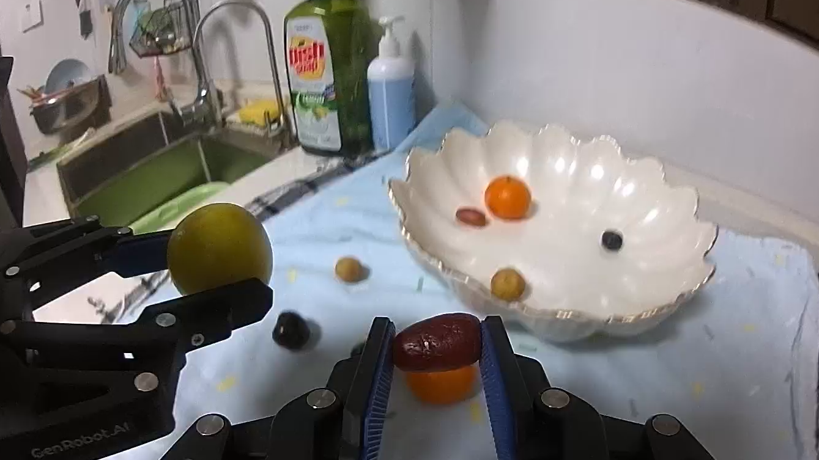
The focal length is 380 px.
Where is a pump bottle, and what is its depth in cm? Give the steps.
Pixel: (392, 96)
Edge pixels: (368, 87), (414, 84)
Apparent size = sqrt((414 - 368)^2 + (87 - 84)^2) = 46 px
Physical size: about 5.8 cm
Distance = focal length * physical size / apparent size = 380 * 5.8 / 46 = 47.9 cm
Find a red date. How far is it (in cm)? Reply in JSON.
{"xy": [437, 343], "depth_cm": 11.4}
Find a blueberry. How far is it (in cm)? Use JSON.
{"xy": [613, 239], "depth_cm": 32.6}
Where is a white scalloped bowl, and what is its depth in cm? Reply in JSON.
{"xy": [663, 294], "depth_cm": 24.4}
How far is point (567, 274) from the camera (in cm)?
30.9
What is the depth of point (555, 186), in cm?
40.5
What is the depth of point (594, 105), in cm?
39.3
